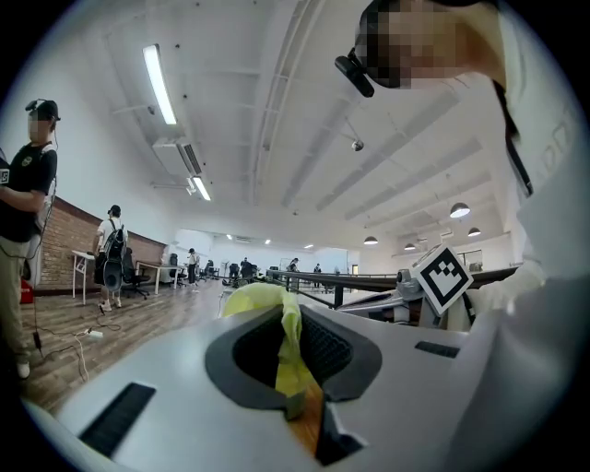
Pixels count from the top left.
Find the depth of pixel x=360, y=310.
Approx. 0.6 feet.
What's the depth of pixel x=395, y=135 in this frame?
Approx. 7.3 feet.
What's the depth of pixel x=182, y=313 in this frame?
Approx. 6.7 feet.
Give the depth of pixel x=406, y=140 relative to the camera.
Approx. 7.2 feet.
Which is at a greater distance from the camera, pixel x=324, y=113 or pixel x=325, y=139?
Pixel x=325, y=139.
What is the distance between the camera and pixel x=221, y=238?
Approx. 18.9 feet.
